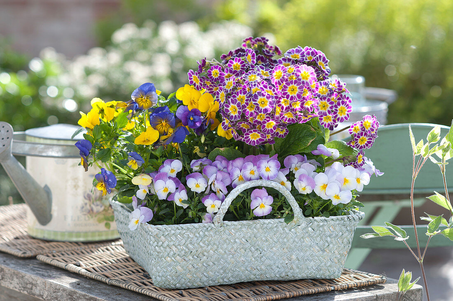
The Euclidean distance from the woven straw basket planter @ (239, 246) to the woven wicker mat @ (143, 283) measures 0.159 metres.
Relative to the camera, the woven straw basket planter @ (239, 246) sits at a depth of 1.009 metres.
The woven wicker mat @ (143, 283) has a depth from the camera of 1.055 metres.
